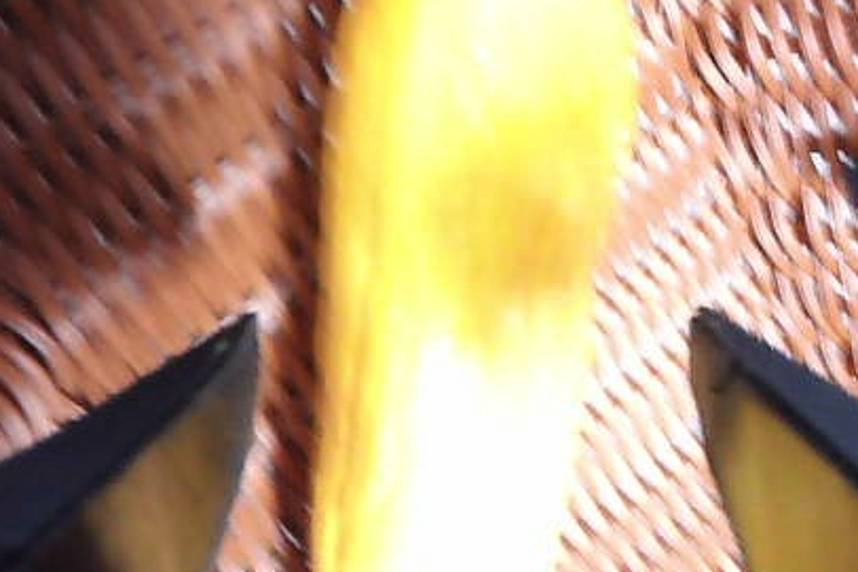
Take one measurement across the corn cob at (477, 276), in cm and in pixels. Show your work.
Real size ≈ 5.3 cm
Edge pixels: (321, 269), (593, 282)
Apparent size = √((593 - 321)² + (282 - 269)²) = 272 px
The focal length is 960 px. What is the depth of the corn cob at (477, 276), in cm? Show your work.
Distance from the camera = focal length × real size / apparent size = 960 × 5.3 / 272 = 18.7 cm
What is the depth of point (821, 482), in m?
0.113
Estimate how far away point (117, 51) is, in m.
0.182
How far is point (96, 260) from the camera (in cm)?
18.9
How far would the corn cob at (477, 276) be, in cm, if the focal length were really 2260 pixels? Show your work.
Distance from the camera = focal length × real size / apparent size = 2260 × 5.3 / 272 = 44.0 cm
